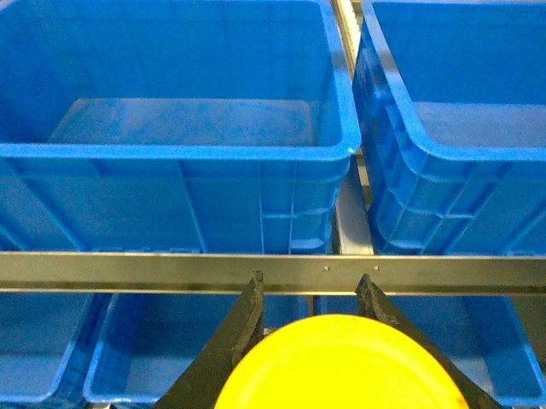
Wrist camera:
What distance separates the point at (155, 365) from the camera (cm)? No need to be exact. about 78cm
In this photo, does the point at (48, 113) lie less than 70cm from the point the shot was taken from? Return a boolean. true
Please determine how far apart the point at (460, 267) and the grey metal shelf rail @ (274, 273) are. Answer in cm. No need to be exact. about 20cm
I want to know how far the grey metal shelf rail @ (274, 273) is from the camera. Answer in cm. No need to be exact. about 38cm
